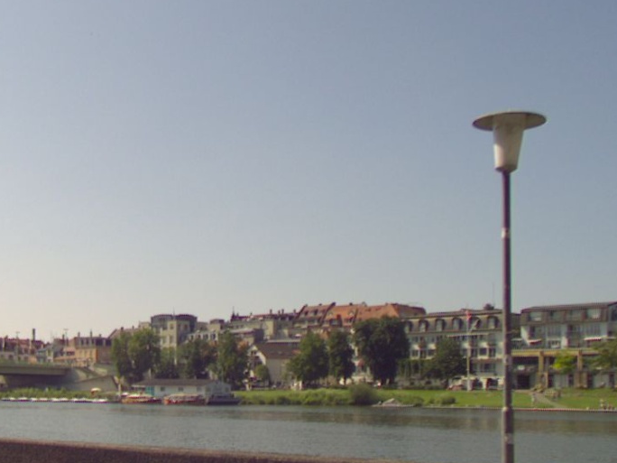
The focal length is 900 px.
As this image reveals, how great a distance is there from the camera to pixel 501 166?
9.55 metres

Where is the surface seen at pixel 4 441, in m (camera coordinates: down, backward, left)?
(2.96, -12.41, 4.37)

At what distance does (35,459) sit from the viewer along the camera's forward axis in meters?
12.0

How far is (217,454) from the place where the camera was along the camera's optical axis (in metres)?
10.9

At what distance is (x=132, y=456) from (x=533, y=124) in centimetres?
588

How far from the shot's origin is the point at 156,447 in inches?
457

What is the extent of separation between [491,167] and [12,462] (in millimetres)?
7451

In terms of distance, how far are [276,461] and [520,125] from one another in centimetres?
425

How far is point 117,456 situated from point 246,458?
1917 millimetres

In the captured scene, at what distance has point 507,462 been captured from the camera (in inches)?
358

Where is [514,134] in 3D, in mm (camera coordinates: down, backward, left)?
(-850, -9545, -1866)

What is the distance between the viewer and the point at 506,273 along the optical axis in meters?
9.36

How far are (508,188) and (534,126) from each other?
27.5 inches

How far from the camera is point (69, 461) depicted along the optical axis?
38.3 feet

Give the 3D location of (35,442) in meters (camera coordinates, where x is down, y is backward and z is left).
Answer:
(3.00, -12.63, 3.94)

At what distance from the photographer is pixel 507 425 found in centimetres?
918

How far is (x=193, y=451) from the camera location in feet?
36.8

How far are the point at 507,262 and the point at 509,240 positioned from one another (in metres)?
0.22
